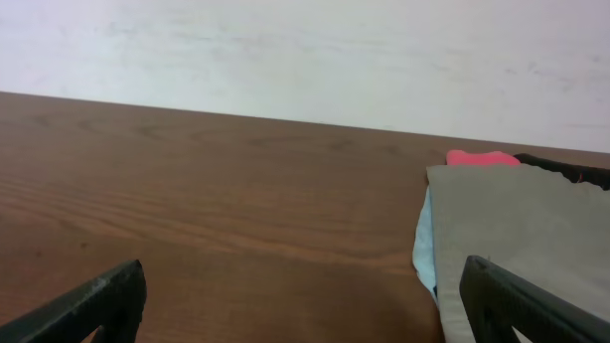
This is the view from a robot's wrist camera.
<question>Estimate depth: the spot at x=86, y=301. I need it in centimeters. Leave out the unit.</question>
<answer>7.1</answer>
<question>For this image, determine the depth of the spot at x=39, y=175. I need it in centimeters. Leave out the unit.</question>
<answer>41.5</answer>
<question>Which has more distance from the camera: the spot at x=478, y=234 or the spot at x=312, y=66?</question>
<answer>spot at x=312, y=66</answer>
<question>If I'm looking through this camera, how far away is the spot at x=454, y=289, in centimeters? Leave out the unit.</question>
<answer>29.4</answer>
<question>How far away does the spot at x=221, y=311 sit from the point where this was shot, in centimeters? Leave out the unit.</question>
<answer>26.9</answer>
<question>Compute the depth of the spot at x=253, y=128 in camera coordinates. I need it in centimeters. Leave out the unit.</question>
<answer>57.9</answer>
